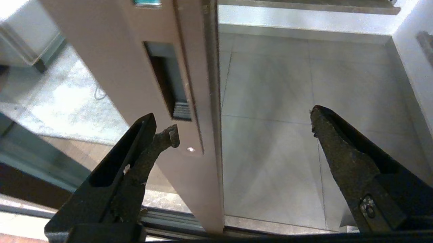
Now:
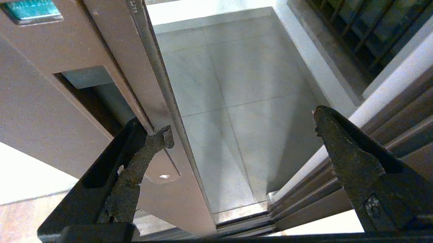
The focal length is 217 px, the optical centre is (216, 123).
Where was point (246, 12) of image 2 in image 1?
[359, 36]
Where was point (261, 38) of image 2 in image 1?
[369, 66]
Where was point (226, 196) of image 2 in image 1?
[297, 211]
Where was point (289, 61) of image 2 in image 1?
[396, 97]
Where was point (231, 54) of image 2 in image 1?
[332, 74]
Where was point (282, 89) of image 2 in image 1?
[381, 124]
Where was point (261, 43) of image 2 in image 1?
[368, 71]
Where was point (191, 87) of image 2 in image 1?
[285, 95]
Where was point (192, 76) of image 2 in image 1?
[288, 84]
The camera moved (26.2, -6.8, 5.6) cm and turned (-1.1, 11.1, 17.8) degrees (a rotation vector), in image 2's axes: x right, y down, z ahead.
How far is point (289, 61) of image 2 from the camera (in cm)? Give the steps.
In image 1: (396, 97)
Lens distortion: too large to triangulate
Depth ≈ 147.3 cm
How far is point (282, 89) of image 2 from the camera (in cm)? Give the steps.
In image 1: (381, 124)
Lens distortion: too large to triangulate
Depth ≈ 137.9 cm
